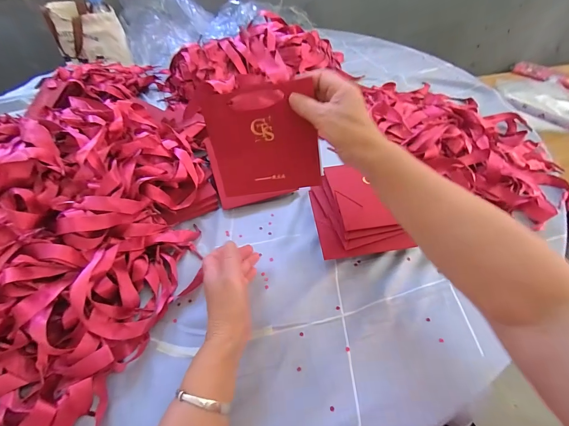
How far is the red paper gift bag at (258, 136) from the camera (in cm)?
38.5
